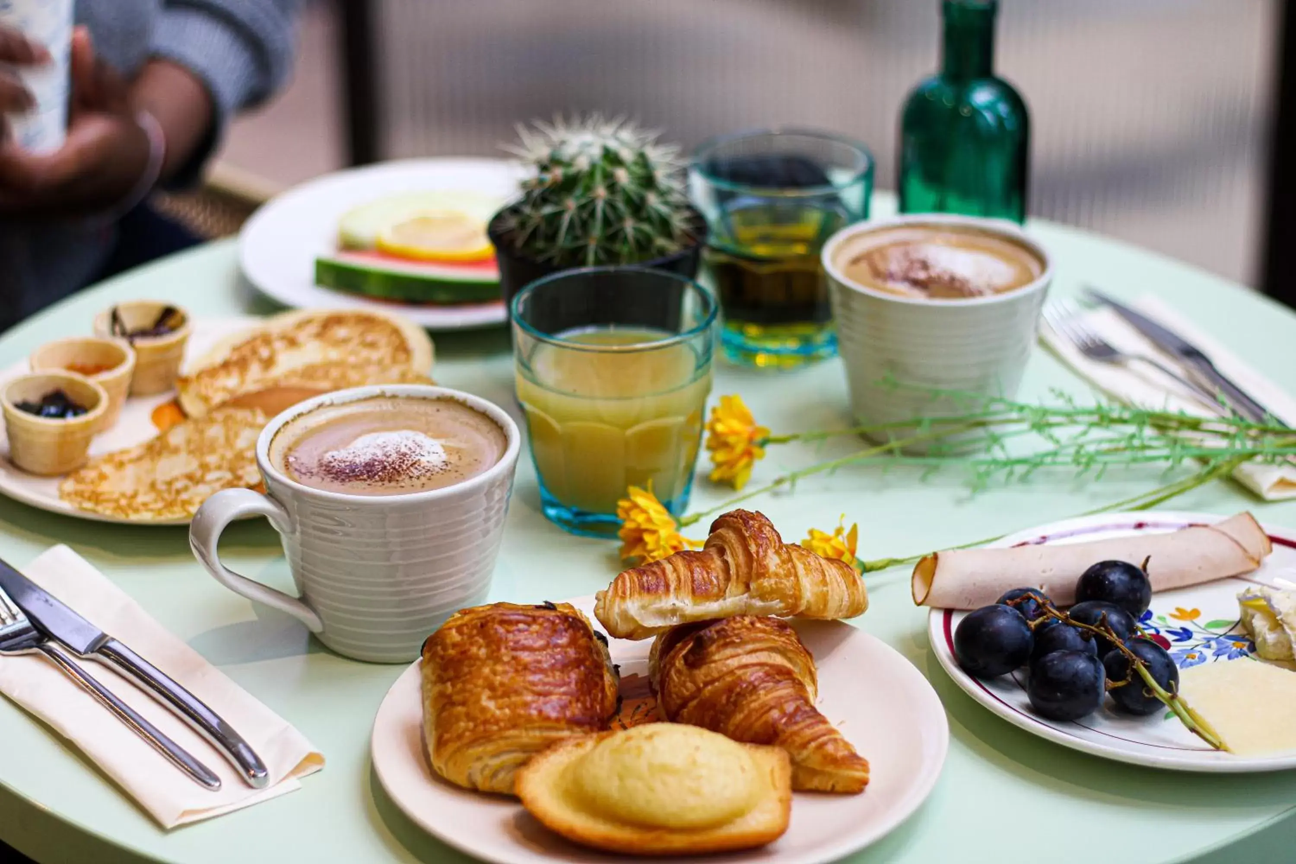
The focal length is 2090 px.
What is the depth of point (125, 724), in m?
0.77
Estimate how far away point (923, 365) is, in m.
0.95
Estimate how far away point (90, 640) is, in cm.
80.8
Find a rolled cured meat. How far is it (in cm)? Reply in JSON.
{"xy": [1076, 557], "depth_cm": 83.0}
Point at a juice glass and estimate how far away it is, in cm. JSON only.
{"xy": [612, 386], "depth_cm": 89.2}
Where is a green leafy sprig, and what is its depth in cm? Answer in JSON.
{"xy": [1047, 447], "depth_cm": 97.2}
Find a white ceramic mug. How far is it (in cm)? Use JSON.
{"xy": [371, 543], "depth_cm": 78.7}
